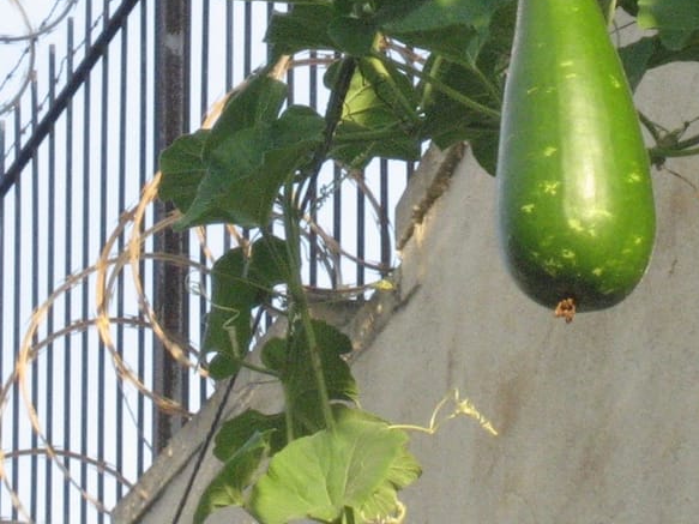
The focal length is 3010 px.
Quick one: depth of the large green gourd? Tell me briefly.
Close to 7.2 feet.

Which object has the greater depth, the surface at 604,116 or the large lobed leaf at pixel 240,157? Tell me briefly.
I'd go with the large lobed leaf at pixel 240,157.

At what distance from the camera does the surface at 580,186 appear? Tell me briefly.
7.2 feet or so.

Tell me how far into the scene the surface at 576,46 sits, measured from the camera. Tell me briefly.
Estimated at 7.3 feet.

Estimate depth: the surface at 507,317. Tell me briefly.
Estimated at 13.0 feet.

I'd like to know the distance between the surface at 604,116 and the large lobed leaf at pixel 240,157. Tell me briefly.
Around 2.4 feet, point to point.

